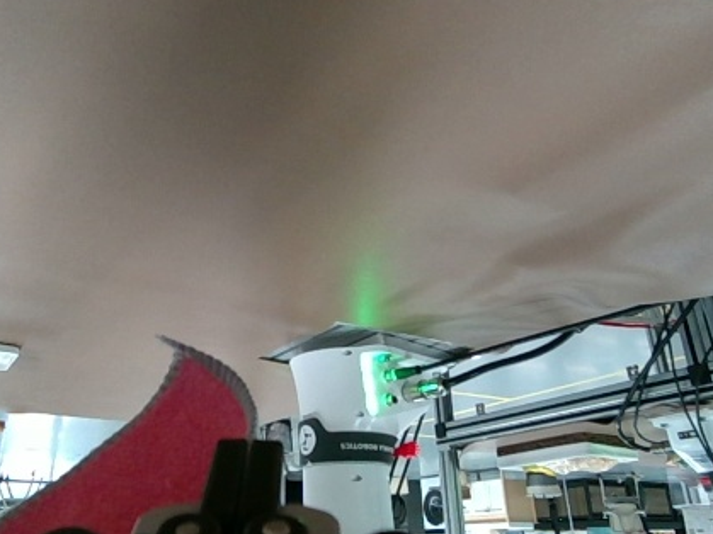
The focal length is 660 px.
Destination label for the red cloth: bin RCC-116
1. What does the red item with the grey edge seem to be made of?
It seems to be made of fabric with a stitched grey edge.
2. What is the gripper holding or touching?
The gripper seems to be holding a red piece of cloth with a grey edge.
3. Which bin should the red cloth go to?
The red cloth should go to bin RCC-116.
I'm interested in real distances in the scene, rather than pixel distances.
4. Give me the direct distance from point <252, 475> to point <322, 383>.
About 27.7 in.
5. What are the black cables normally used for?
They are normally used to carry power or signals between pieces of equipment.
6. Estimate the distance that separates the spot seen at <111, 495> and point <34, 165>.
About 13.5 in.
